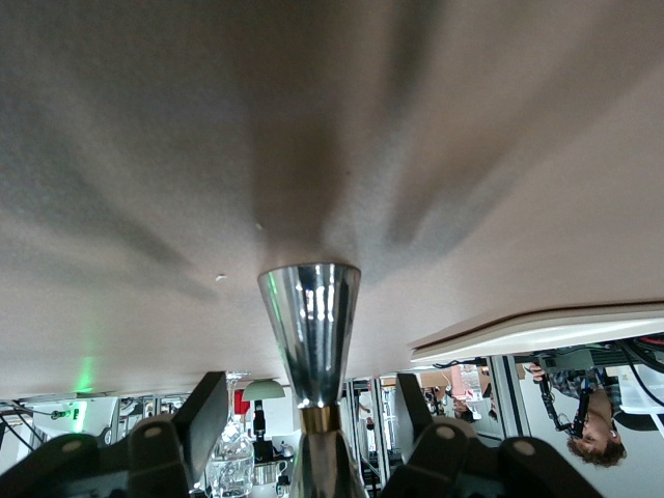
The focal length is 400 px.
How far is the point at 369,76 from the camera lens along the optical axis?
2.29 inches

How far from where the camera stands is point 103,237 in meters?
0.104

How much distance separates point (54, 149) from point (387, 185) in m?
0.064

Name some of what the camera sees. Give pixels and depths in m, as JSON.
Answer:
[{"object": "shiny metal cone-shaped cup", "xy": [308, 323], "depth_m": 0.142}]

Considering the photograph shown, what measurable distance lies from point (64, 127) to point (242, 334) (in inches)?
9.30

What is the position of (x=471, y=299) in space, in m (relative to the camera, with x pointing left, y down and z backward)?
(-0.079, 0.027, -0.234)

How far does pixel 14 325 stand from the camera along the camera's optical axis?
195mm

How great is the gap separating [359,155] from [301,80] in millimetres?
23

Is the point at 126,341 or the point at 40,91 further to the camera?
the point at 126,341

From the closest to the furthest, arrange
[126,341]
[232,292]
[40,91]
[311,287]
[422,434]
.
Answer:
[40,91]
[422,434]
[311,287]
[232,292]
[126,341]

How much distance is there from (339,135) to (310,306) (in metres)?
0.081

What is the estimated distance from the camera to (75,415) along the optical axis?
107.7 cm

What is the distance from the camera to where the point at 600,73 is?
6.2 cm

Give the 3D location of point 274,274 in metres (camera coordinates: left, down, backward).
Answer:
(0.022, 0.008, -0.145)

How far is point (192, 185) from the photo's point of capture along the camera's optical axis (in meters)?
0.083

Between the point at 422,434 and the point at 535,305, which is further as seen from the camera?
the point at 535,305

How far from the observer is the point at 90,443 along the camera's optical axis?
0.349 ft

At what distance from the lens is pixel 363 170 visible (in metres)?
0.084
